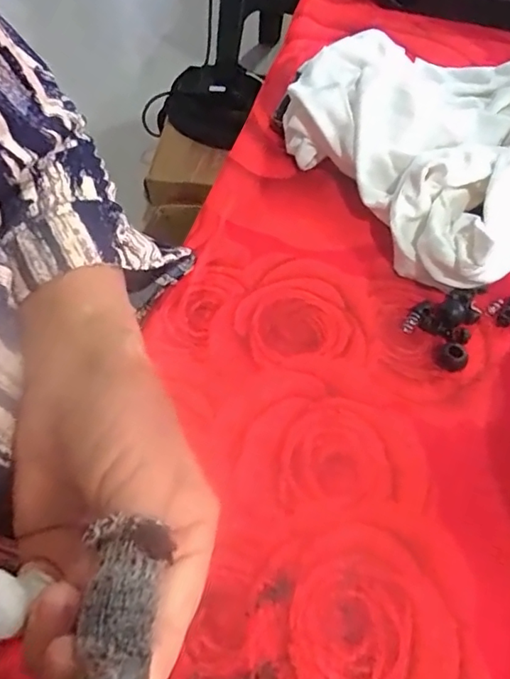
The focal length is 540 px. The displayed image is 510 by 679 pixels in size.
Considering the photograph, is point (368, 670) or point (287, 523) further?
point (287, 523)

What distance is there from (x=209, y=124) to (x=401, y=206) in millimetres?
589

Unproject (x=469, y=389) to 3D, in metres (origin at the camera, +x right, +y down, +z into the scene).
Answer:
(0.115, 0.025, 0.288)

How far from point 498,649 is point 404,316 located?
158mm

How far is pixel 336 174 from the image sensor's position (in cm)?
36.2

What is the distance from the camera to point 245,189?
371 mm

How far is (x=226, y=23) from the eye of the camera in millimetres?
956

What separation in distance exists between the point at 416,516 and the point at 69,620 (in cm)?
15.0

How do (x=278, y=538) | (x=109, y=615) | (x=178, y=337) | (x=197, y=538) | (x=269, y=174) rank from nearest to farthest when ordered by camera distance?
(x=109, y=615) → (x=197, y=538) → (x=278, y=538) → (x=178, y=337) → (x=269, y=174)

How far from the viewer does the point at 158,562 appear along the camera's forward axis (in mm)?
192

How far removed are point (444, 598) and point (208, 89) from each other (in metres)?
0.800

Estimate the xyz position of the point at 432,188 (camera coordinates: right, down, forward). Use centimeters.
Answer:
(10.7, -9.1, 30.8)

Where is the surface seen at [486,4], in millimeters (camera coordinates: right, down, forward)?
(216, -313, 444)

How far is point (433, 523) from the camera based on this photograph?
0.261 m

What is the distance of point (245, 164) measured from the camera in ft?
1.255

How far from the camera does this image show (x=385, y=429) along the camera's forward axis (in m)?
0.281

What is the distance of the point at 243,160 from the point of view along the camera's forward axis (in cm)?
38.3

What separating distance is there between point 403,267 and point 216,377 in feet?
0.416

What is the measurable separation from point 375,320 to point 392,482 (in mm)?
90

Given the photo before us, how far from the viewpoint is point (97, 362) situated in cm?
22.9

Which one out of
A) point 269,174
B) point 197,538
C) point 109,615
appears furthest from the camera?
point 269,174

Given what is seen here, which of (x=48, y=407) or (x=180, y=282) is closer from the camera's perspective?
(x=48, y=407)

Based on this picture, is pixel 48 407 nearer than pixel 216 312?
Yes
